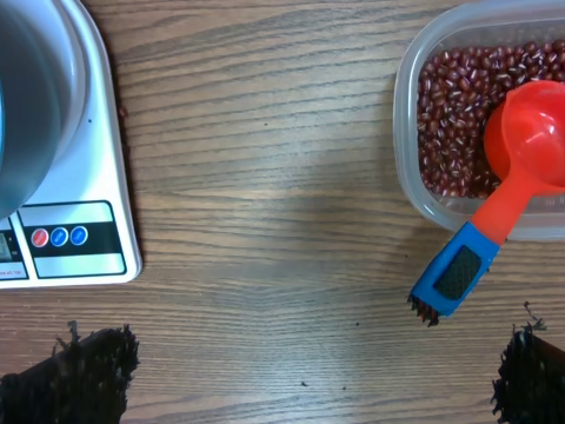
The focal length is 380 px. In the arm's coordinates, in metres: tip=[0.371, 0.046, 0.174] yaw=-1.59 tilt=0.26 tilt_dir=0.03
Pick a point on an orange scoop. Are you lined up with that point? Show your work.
Orange scoop: at (545, 133)
Spot straight below the gripper: (326, 216)
Error right in the image ≈ 0.128 m
Error up in the image ≈ 0.057 m
Image right, in the arm's axes = (cos(yaw), sin(yaw)) = (cos(-1.59), sin(-1.59)) = (-0.019, -1.000)
Image up, in the arm's axes = (-sin(yaw), cos(yaw)) = (1.000, -0.019)
Move = error right * image right + error up * image up = 0.128 * (-0.019, -1.000) + 0.057 * (1.000, -0.019) = (0.055, -0.129) m
Target = tip + move = (0.371, 0.046) + (0.055, -0.129) = (0.426, -0.083) m
Distance to move = sqrt(0.055^2 + (-0.129)^2) = 0.140 m
Lined up (within 0.02 m)? 0.140 >= 0.02, so no
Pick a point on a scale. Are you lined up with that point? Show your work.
Scale: at (61, 243)
Spot straight below the gripper: (326, 216)
Error right in the image ≈ -0.185 m
Error up in the image ≈ -0.018 m
Image right, in the arm's axes = (cos(yaw), sin(yaw)) = (cos(-1.59), sin(-1.59)) = (-0.019, -1.000)
Image up, in the arm's axes = (-sin(yaw), cos(yaw)) = (1.000, -0.019)
Move = error right * image right + error up * image up = -0.185 * (-0.019, -1.000) + (-0.018) * (1.000, -0.019) = (-0.014, 0.185) m
Target = tip + move = (0.371, 0.046) + (-0.014, 0.185) = (0.357, 0.231) m
Distance to move = sqrt((-0.014)^2 + 0.185^2) = 0.186 m
Lined up (within 0.02 m)? 0.186 >= 0.02, so no
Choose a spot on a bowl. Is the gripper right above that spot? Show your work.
Bowl: at (506, 22)
Spot straight below the gripper: (326, 216)
Error right in the image ≈ 0.088 m
Error up in the image ≈ 0.110 m
Image right, in the arm's axes = (cos(yaw), sin(yaw)) = (cos(-1.59), sin(-1.59)) = (-0.019, -1.000)
Image up, in the arm's axes = (-sin(yaw), cos(yaw)) = (1.000, -0.019)
Move = error right * image right + error up * image up = 0.088 * (-0.019, -1.000) + 0.110 * (1.000, -0.019) = (0.108, -0.090) m
Target = tip + move = (0.371, 0.046) + (0.108, -0.090) = (0.479, -0.044) m
Distance to move = sqrt(0.108^2 + (-0.090)^2) = 0.141 m
Lined up (within 0.02 m)? 0.141 >= 0.02, so no
